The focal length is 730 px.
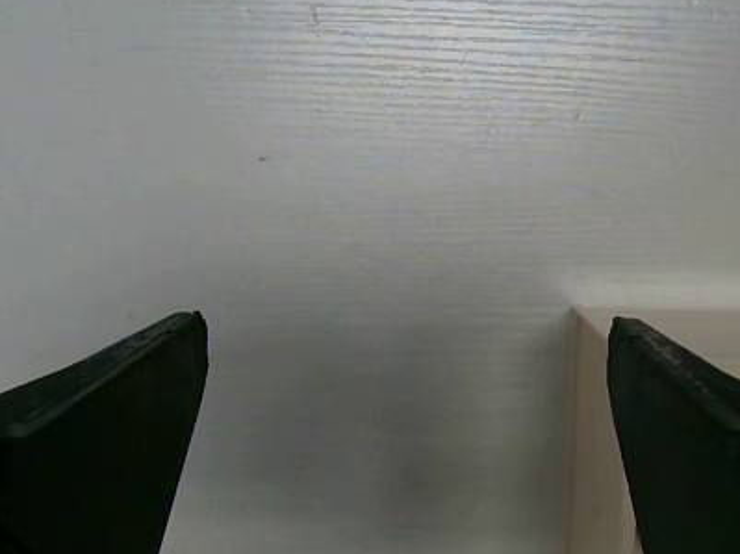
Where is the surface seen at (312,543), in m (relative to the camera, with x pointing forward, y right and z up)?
(0.283, -0.021, -0.102)

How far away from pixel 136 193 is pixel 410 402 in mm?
124

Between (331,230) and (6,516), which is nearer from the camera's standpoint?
(6,516)

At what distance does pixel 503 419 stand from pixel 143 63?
0.181m

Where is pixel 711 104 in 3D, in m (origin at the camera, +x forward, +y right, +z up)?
(0.248, 0.122, 0.061)

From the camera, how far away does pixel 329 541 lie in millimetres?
283

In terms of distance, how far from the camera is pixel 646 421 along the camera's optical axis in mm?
119

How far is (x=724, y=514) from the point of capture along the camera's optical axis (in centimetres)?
8.7

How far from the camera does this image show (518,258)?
26.1cm

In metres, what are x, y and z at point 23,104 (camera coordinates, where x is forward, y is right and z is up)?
(0.262, -0.121, 0.061)

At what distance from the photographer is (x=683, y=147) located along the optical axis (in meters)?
0.251

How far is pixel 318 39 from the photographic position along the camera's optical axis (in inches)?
9.93

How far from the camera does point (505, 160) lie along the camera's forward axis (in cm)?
25.5

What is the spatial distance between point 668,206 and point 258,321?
154 mm

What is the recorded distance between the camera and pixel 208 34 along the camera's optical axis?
0.833ft

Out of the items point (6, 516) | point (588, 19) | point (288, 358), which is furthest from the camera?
point (288, 358)

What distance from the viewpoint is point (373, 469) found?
10.89 inches

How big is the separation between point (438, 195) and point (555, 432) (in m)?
0.099

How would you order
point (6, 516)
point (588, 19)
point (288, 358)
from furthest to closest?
point (288, 358), point (588, 19), point (6, 516)

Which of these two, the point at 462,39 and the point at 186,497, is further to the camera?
the point at 186,497

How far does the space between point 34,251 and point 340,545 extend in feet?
0.514

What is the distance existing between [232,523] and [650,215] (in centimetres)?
19.3
